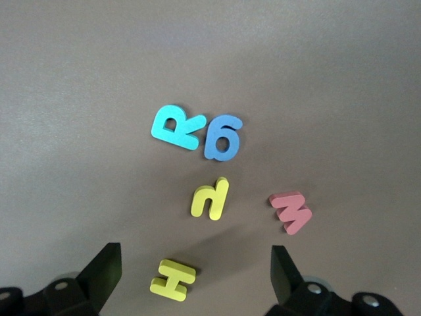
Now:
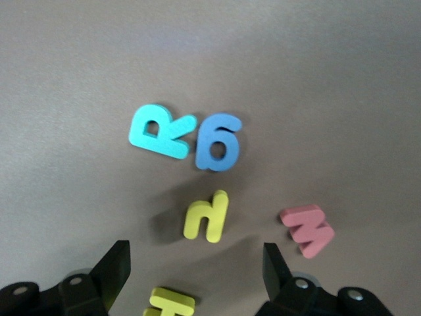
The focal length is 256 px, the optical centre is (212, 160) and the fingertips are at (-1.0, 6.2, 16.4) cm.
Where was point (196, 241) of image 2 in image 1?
[201, 218]
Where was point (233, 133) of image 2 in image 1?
[235, 130]
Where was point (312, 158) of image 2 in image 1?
[297, 154]
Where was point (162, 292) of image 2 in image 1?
[168, 263]
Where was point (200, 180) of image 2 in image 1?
[206, 167]
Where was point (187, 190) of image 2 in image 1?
[195, 176]
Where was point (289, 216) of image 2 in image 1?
[276, 199]
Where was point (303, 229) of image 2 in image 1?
[287, 210]
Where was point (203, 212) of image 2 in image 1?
[208, 194]
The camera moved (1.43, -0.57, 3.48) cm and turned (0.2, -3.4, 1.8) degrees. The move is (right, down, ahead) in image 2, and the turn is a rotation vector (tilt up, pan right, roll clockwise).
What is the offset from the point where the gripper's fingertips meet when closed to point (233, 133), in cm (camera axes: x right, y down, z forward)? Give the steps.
Match in image 1: (235, 130)
Lens distortion: small
Without the rotation = (235, 130) rotated by (-0.2, 3.4, -1.8) degrees = (249, 130)
Disparity in x = 249 - 233 = 16 px
Pixels from centre = 249 - 212 = 37 px
Depth = (focal length × move right - pixels from centre × move ahead) / disparity = (256 × 1.43 - 37 × 3.48) / 16 = (366.08 - 128.76) / 16 = 237.32 / 16 = 14.8 cm
Right of the camera = (x - centre x) × depth / focal length = (233 - 212) × 14.8 / 256 = 1.2 cm
Down from the camera = (y - centre y) × depth / focal length = (133 - 160) × 14.8 / 256 = -1.6 cm
From the fingertips = (right, down, depth) - fingertips = (1.2, -1.6, 14.8) - (-1.0, 6.2, 16.4) = (2.2, -7.8, -1.6) cm
Is that point where the fingertips would close? no
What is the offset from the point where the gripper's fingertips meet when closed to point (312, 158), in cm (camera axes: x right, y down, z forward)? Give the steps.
Match in image 1: (297, 154)
Lens distortion: small
Without the rotation = (297, 154) rotated by (-0.2, 3.4, -1.8) degrees = (314, 152)
Disparity in y = 152 - 158 = -6 px, too small to triangulate
Depth by eye ≈ 15.2 cm
Right of the camera = (x - centre x) × depth / focal length = (312 - 212) × 15.2 / 256 = 5.9 cm
Down from the camera = (y - centre y) × depth / focal length = (158 - 160) × 15.2 / 256 = -0.1 cm
From the fingertips = (right, down, depth) - fingertips = (5.9, -0.1, 15.2) - (-1.0, 6.2, 16.4) = (6.9, -6.3, -1.2) cm
Is that point where the fingertips would close? no
